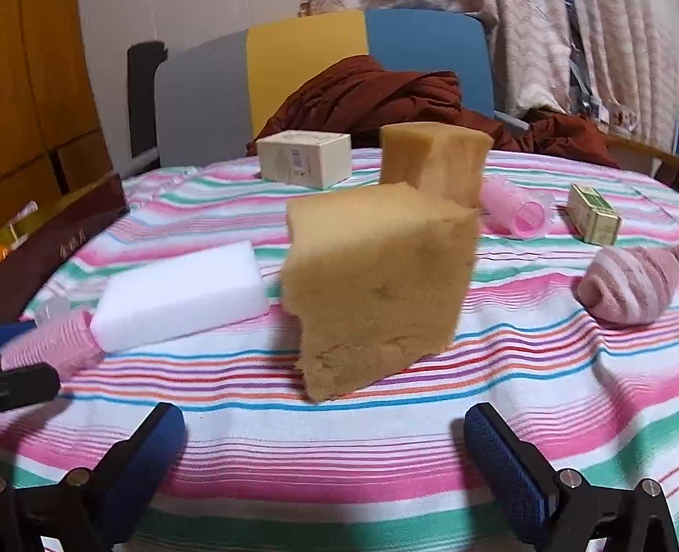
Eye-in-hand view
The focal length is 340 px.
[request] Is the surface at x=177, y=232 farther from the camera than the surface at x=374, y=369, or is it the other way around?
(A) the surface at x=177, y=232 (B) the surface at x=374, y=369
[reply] A
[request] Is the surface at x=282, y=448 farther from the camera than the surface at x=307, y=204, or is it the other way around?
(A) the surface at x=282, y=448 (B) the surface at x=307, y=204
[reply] B
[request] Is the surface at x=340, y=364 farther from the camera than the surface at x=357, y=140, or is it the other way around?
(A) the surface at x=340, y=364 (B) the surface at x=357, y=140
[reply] B
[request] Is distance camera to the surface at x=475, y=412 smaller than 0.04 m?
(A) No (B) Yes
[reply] A
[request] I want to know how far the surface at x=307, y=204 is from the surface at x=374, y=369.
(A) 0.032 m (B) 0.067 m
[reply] B
